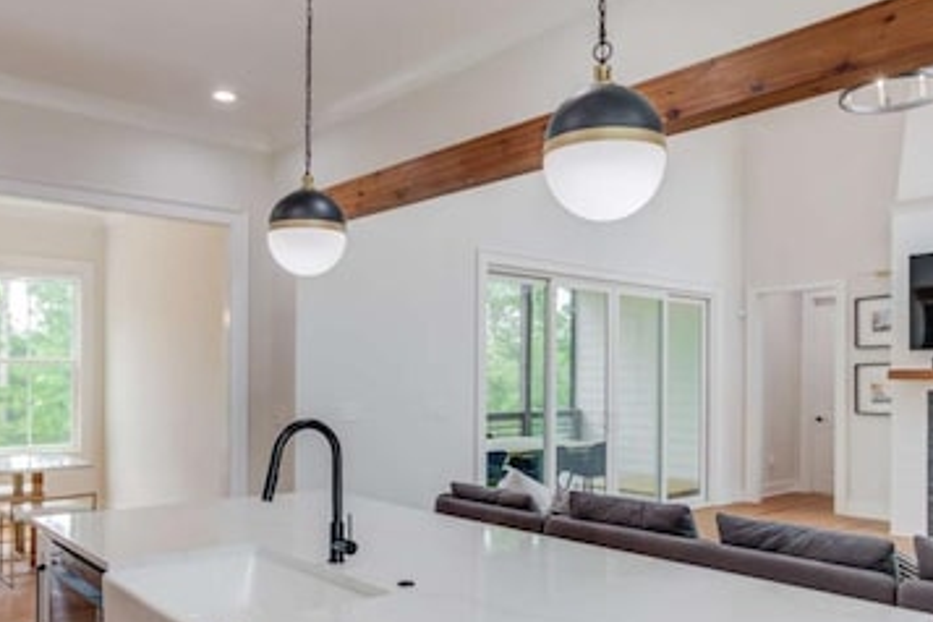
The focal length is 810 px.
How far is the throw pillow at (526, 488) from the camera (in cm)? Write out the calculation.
Endpoints: (504, 473), (554, 505)
Actual span: about 32.3 cm
Span in pixels = sqrt((554 - 504)^2 + (505 - 473)^2) = 59 px
Depth = focal length * actual span / span in pixels = 810 * 32.3 / 59 = 443.4 cm
